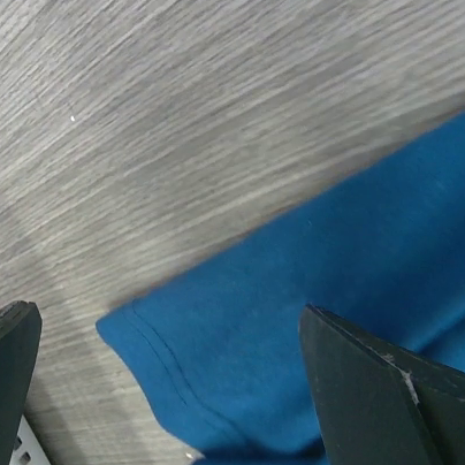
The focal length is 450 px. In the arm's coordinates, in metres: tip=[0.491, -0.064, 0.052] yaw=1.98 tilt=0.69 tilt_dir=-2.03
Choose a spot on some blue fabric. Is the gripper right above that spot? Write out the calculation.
Blue fabric: at (422, 249)
Going straight down, the gripper lands at: (208, 278)
Error right in the picture ≈ 0.070 m
Error up in the picture ≈ 0.024 m
Picture right, in the arm's axes = (cos(yaw), sin(yaw)) = (cos(1.98), sin(1.98)) = (-0.398, 0.917)
Picture up, in the arm's axes = (-sin(yaw), cos(yaw)) = (-0.917, -0.398)
Move = error right × picture right + error up × picture up = 0.070 × (-0.398, 0.917) + 0.024 × (-0.917, -0.398) = (-0.050, 0.055) m
Goal = tip + move = (0.491, -0.064) + (-0.050, 0.055) = (0.441, -0.009) m
Distance to move = √((-0.050)² + 0.055²) = 0.074 m
Lined up (within 0.02 m)? 0.074 ≥ 0.02, so no
